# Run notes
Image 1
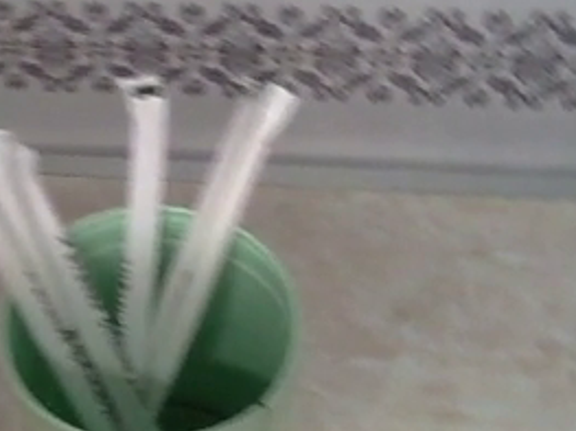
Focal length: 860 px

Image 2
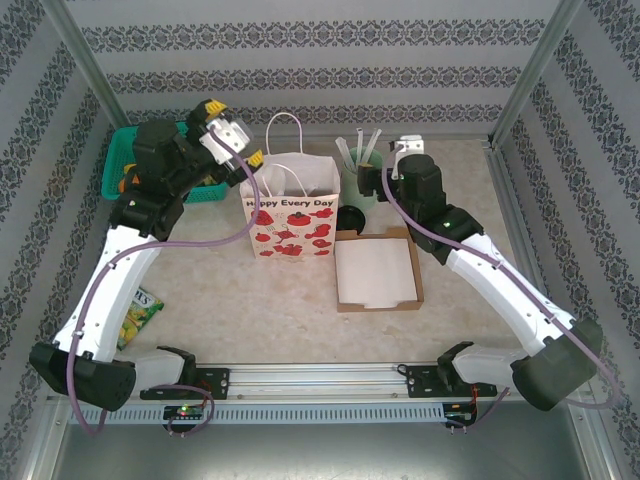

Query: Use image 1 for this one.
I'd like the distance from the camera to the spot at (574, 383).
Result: 47.6 centimetres.
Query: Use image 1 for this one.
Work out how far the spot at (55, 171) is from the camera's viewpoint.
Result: 57.5 centimetres.
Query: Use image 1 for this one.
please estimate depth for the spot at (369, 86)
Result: 56.2 centimetres.
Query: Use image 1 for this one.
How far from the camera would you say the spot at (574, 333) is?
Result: 49.9 centimetres.
